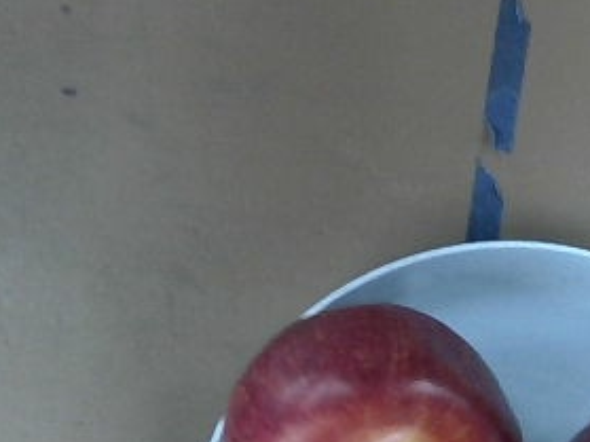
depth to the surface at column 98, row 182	30.0 centimeters.
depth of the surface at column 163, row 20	29.4 centimeters.
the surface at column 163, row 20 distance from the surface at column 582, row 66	12.4 centimeters.
